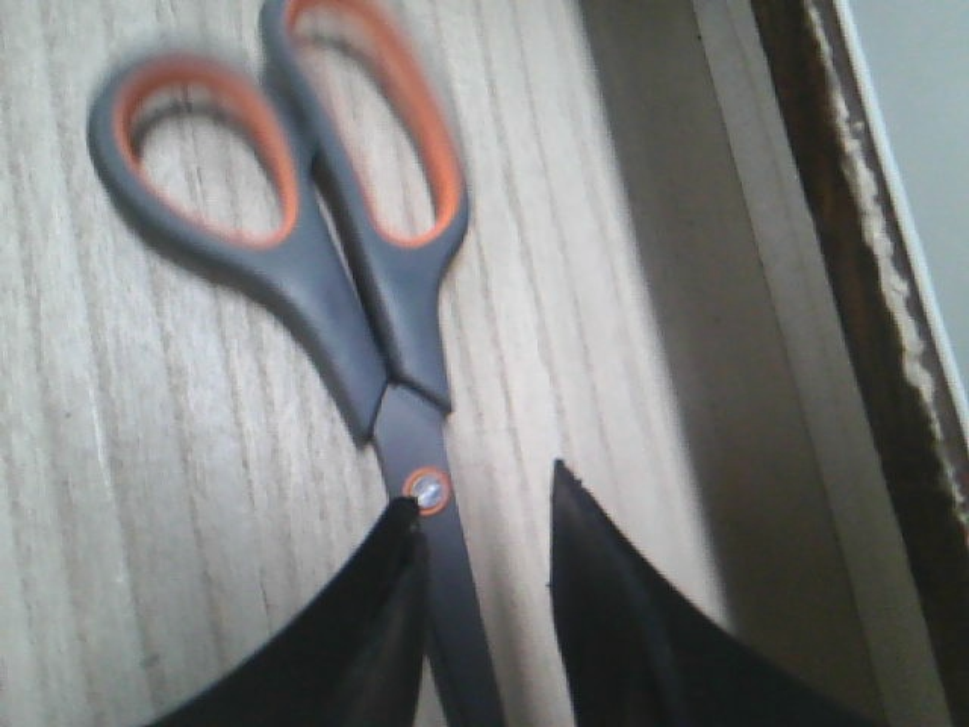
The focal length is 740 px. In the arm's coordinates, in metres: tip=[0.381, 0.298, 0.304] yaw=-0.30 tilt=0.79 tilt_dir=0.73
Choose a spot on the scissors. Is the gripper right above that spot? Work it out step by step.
Scissors: pixel (368, 329)
Going straight down, the gripper lands at: (371, 561)
Gap right in the image: about -0.002 m
Gap up in the image: about 0.055 m
Image right, in the arm's axes = (cos(yaw), sin(yaw)) = (cos(-0.30), sin(-0.30)) = (0.955, -0.296)
Image up, in the arm's axes = (-sin(yaw), cos(yaw)) = (0.296, 0.955)
Move = gap right * image right + gap up * image up = -0.002 * (0.955, -0.296) + 0.055 * (0.296, 0.955) = (0.014, 0.053) m
Goal = tip + move = (0.381, 0.298) + (0.014, 0.053) = (0.395, 0.351) m
Length of the move = sqrt(0.014^2 + 0.053^2) = 0.055 m
Lined up (within 0.02 m)? 0.055 >= 0.02, so no
